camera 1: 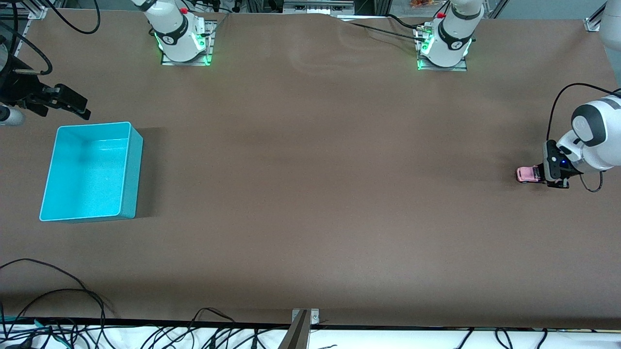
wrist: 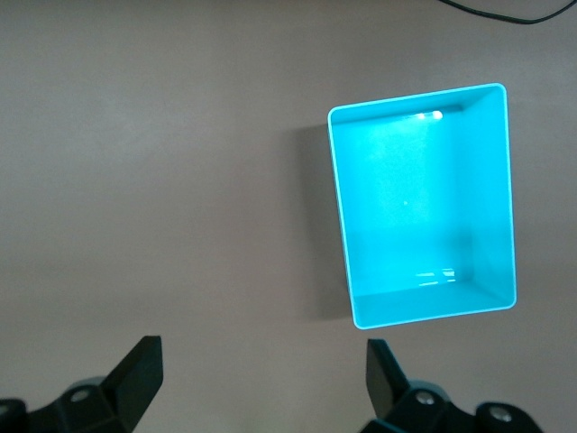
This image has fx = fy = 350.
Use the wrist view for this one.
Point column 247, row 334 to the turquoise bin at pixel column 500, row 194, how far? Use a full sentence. Point column 247, row 334 and the turquoise bin at pixel column 500, row 194 sit about 472 millimeters from each other.
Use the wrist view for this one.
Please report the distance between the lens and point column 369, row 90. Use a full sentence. The range from the camera to point column 369, row 90 is 560 millimeters.
